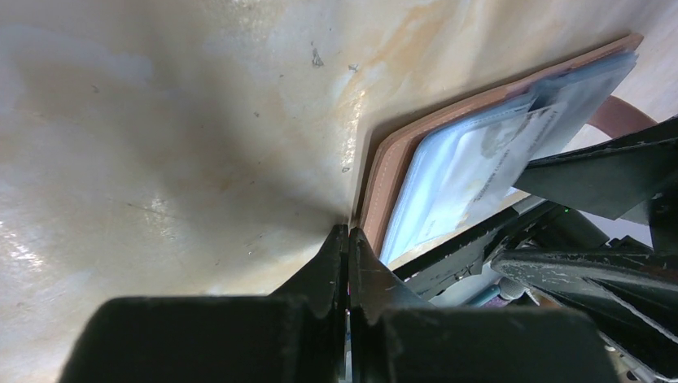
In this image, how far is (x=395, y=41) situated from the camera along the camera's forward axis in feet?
0.29

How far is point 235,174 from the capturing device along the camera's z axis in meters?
0.09

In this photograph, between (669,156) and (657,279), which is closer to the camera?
(657,279)

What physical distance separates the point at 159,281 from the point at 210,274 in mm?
17

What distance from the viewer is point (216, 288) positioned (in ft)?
0.43

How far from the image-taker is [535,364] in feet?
0.10

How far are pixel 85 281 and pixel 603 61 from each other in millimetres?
209

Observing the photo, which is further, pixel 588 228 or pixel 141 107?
pixel 588 228

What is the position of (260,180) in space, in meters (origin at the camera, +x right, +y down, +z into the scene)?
(-0.022, -0.003, 0.099)

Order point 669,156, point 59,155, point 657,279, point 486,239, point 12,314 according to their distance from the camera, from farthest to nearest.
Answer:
point 486,239 > point 669,156 > point 657,279 > point 12,314 > point 59,155

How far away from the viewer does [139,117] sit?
6.7cm

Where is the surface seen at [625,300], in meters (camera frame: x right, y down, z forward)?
(0.112, 0.043, 0.134)

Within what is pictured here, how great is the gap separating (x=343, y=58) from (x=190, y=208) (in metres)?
0.05

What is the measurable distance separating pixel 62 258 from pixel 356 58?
3.28 inches

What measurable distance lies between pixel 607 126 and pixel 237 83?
0.22 m

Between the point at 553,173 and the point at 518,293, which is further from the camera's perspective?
the point at 518,293

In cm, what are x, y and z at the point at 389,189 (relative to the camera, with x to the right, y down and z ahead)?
(1.9, -0.1, 13.3)

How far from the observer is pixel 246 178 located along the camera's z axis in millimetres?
95

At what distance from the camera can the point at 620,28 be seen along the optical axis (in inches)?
6.09

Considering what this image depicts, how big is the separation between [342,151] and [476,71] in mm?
54

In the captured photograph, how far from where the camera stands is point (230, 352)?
30 mm

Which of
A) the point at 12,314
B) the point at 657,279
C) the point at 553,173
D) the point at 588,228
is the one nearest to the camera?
the point at 12,314

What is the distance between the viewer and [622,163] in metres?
0.16
